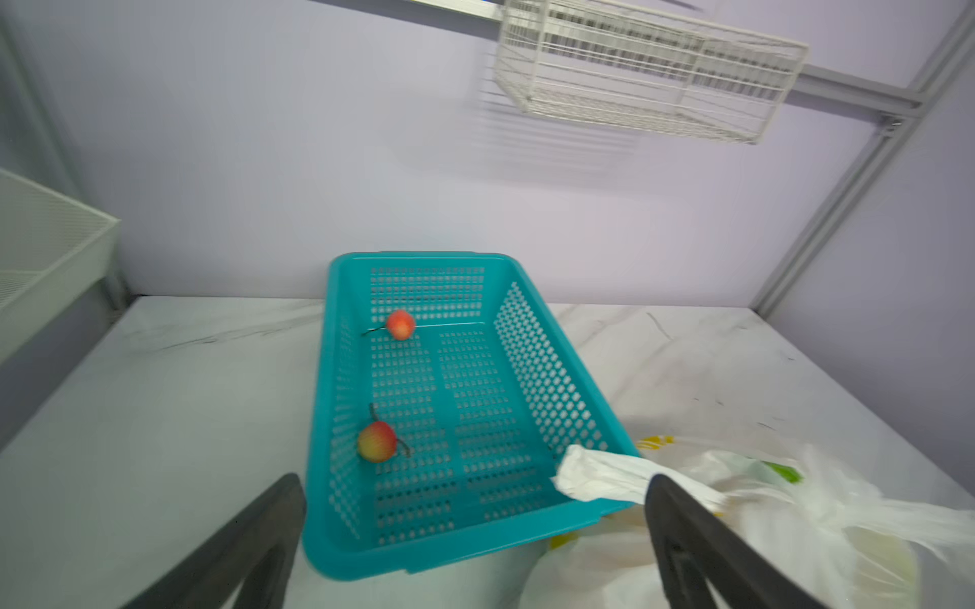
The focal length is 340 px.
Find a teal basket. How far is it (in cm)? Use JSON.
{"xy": [485, 394], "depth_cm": 44.8}
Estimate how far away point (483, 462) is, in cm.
37.6
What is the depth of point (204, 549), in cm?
6.8
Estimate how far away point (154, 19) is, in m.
0.351
